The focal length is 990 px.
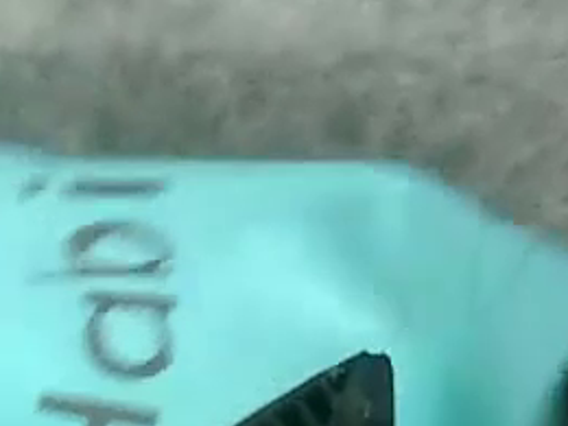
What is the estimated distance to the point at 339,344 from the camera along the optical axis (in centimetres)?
13.5

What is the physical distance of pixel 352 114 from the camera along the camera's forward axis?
0.519 feet

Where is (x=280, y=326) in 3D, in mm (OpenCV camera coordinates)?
(0, 16, 137)

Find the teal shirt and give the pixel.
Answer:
[75, 424]

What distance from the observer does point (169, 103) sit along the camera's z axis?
16.2 cm

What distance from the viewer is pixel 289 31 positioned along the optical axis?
157mm

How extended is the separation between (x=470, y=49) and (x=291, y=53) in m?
0.03

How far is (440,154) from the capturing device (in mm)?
158

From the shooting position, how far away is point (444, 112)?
0.512 ft

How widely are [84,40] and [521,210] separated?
2.92 inches

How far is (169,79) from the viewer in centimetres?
16.1

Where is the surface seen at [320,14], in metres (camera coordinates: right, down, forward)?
(0.006, -0.031, 0.155)

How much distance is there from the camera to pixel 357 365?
12.9 cm
